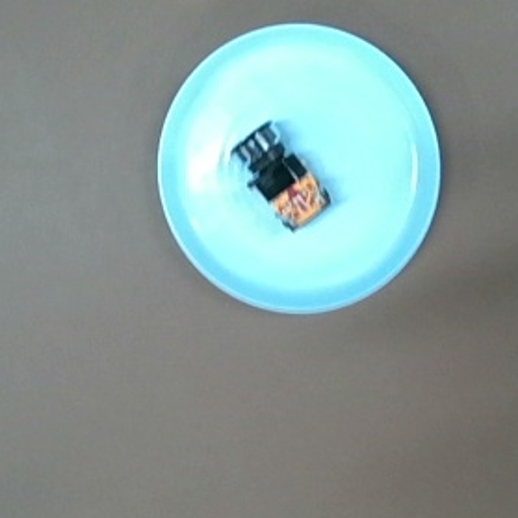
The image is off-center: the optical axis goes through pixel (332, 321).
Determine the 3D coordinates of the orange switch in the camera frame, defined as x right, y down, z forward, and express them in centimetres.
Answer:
(-3.0, -8.7, 45.9)
